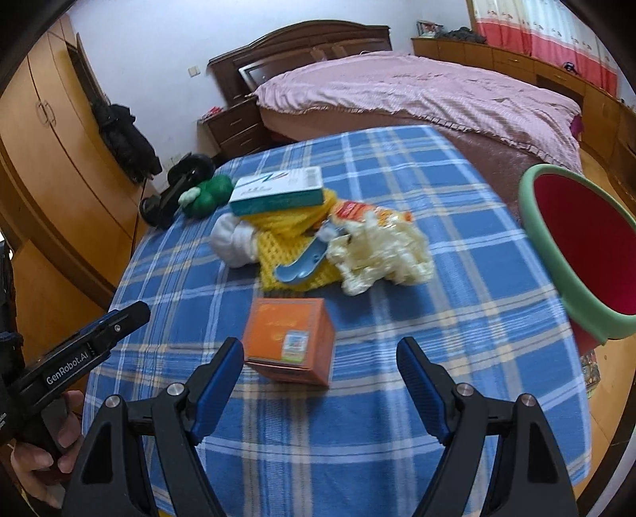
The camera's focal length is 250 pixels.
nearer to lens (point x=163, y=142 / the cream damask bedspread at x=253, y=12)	can't see any cream damask bedspread
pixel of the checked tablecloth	x=397, y=191
